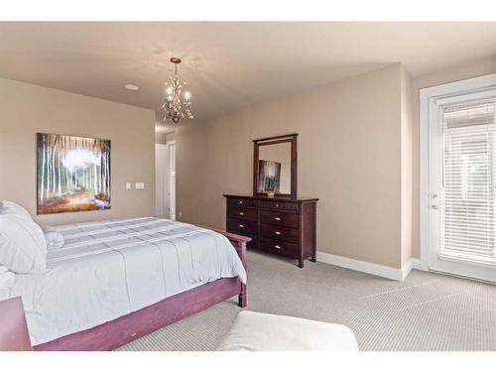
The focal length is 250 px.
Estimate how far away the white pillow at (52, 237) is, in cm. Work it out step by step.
Edges: (47, 227), (53, 249)
Real size ~ 17.5 cm
Size in the image = sqrt((53 - 47)**2 + (249 - 227)**2) = 23 px
Depth = focal length * real size / size in the image = 250 * 17.5 / 23 = 190.2 cm
